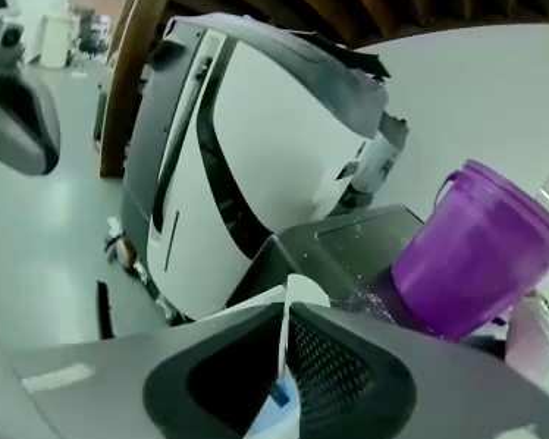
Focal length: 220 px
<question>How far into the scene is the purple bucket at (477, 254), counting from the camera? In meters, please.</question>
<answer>0.160m.</answer>
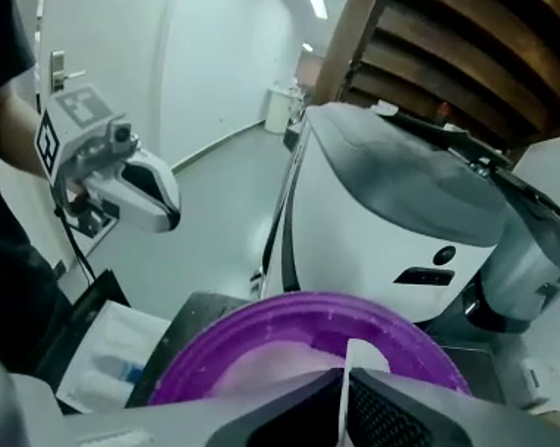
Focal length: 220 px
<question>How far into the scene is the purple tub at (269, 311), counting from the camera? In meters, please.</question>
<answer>0.132m.</answer>
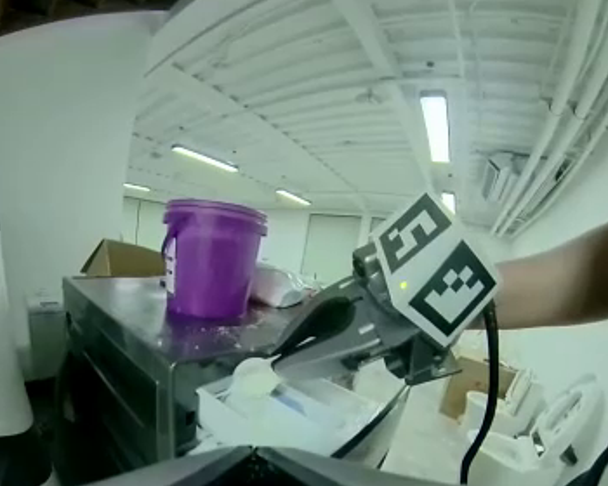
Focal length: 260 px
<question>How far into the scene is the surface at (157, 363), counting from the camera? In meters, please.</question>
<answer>0.195m.</answer>
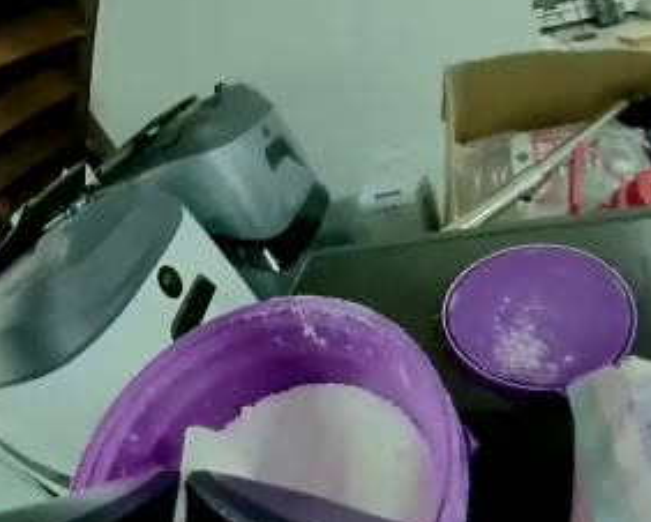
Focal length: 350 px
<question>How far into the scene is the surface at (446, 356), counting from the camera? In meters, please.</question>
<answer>0.317m.</answer>
